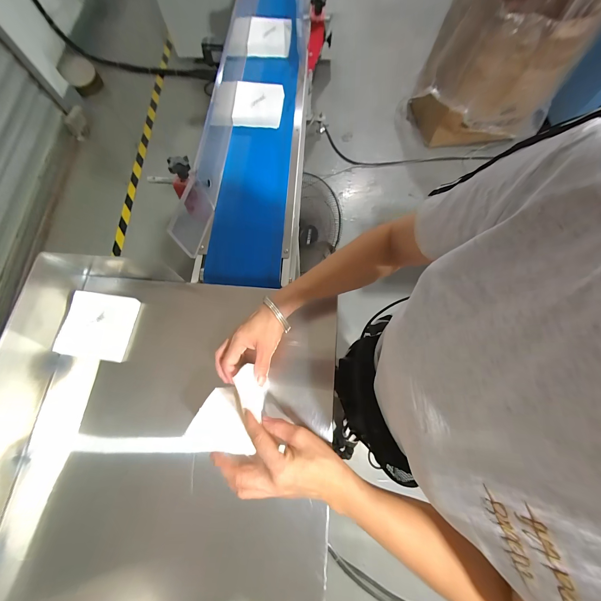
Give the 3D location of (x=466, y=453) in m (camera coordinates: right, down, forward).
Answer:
(0.126, 0.116, 0.195)

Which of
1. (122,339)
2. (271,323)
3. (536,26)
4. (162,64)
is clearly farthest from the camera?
(162,64)

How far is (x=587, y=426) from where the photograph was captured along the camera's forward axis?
0.448ft

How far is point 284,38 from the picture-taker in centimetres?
68.0

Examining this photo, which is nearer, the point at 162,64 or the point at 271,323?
the point at 271,323

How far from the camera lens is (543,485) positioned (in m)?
0.15

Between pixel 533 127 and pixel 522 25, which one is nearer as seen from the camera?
pixel 522 25

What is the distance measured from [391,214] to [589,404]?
1606 millimetres

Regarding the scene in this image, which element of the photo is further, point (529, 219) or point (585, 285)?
point (529, 219)

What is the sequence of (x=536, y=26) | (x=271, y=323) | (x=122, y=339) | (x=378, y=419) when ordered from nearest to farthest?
(x=271, y=323)
(x=378, y=419)
(x=122, y=339)
(x=536, y=26)

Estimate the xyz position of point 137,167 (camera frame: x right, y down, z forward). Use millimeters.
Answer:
(-1070, -876, 1691)

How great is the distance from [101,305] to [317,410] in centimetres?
68.6

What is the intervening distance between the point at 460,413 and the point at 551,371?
2.89 inches

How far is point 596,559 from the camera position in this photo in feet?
0.44

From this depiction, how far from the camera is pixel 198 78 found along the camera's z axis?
1.84 metres

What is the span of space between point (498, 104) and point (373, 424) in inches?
69.98

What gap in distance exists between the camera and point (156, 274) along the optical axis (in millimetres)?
527

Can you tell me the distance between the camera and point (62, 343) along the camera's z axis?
0.47 meters

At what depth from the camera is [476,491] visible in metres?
0.19

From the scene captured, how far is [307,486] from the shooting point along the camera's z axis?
0.28 meters

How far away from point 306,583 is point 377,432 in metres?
0.53

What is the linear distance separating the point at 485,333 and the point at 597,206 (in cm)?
9.5

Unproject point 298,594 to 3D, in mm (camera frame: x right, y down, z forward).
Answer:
(-5, 707, 618)
